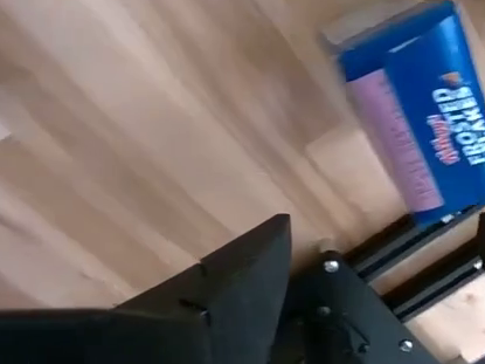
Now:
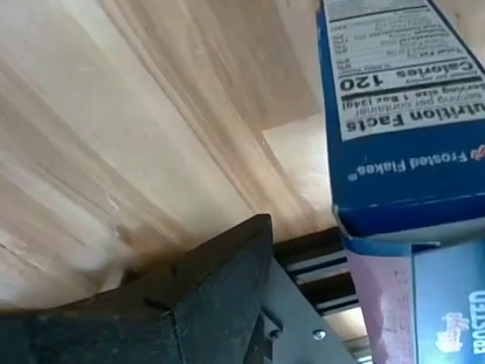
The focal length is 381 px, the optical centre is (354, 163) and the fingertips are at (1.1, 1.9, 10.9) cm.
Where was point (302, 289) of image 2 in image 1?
[379, 294]
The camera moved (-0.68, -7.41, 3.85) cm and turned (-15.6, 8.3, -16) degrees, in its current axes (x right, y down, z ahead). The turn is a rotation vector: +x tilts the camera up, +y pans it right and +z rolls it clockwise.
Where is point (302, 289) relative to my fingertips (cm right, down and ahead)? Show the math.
Match in image 1: (379, 294)
Lens distortion: small
With the camera's turn undone = (379, 294) rotated by (15.6, -8.3, 16) degrees = (303, 181)
Parallax in y = 181 - 289 = -108 px
Pixels from centre = 181 - 163 = 18 px
Depth = (focal length · move down - pixels from centre · move ahead) / parallax = (381 · (-7.41) - 18 · 3.85) / (-108) = (-2823.21 - 69.3) / (-108) = -2892.51 / (-108) = 26.8 cm
Right of the camera = (x - centre x) · depth / focal length = (302 - 354) · 26.8 / 381 = -3.7 cm
Down from the camera = (y - centre y) · depth / focal length = (289 - 163) · 26.8 / 381 = 8.9 cm
Offset = (right, down, depth) - fingertips = (-3.7, 8.9, 26.8) - (1.1, 1.9, 10.9) = (-4.8, 7.0, 15.9) cm
Would the fingertips close on that exact spot? no
